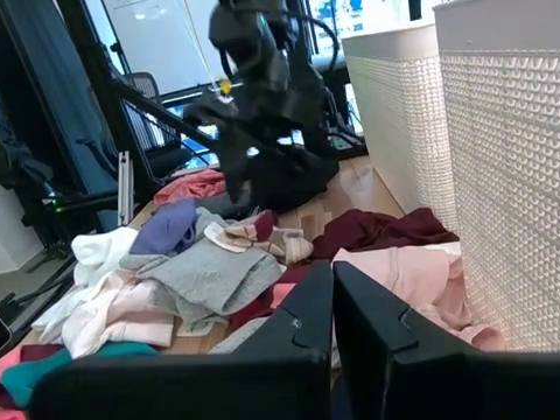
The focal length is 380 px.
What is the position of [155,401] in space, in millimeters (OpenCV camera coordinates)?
(-12, 18, 36)

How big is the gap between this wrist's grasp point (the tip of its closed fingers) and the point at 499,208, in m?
0.10

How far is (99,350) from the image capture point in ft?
1.12

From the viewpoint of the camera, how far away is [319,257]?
0.42 m

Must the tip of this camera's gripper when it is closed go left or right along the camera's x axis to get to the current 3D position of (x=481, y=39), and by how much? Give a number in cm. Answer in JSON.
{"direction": "right", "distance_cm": 6.4}

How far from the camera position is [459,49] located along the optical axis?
167mm

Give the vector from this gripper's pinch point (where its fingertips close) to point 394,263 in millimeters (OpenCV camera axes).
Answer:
(67, 20, 163)

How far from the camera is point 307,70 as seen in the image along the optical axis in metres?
0.66

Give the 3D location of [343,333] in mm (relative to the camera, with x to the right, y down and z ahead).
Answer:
(15, 29, 88)

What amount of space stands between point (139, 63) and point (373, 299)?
3696 millimetres

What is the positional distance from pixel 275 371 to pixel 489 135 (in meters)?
0.16

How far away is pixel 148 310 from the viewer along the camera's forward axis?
0.37 meters

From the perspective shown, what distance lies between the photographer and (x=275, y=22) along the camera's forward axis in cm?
47.4

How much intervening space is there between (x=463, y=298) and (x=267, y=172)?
347 millimetres

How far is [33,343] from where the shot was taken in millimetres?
414

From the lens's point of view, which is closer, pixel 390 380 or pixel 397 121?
pixel 390 380

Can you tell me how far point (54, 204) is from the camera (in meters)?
0.84

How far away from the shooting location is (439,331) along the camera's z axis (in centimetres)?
6.4

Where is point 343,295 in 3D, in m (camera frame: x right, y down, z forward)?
(0.014, 0.019, 0.085)

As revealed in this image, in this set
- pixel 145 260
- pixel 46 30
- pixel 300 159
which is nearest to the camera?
pixel 145 260

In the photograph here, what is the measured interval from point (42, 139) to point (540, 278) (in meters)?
2.97

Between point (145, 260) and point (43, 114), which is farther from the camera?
point (43, 114)

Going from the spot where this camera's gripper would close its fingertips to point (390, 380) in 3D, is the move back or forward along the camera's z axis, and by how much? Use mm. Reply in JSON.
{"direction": "back", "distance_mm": 49}

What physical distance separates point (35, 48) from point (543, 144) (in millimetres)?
2931

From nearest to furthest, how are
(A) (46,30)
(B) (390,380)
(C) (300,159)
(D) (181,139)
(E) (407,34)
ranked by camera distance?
(B) (390,380), (E) (407,34), (C) (300,159), (D) (181,139), (A) (46,30)

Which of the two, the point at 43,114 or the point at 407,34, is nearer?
the point at 407,34

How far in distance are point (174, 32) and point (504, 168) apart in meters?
3.52
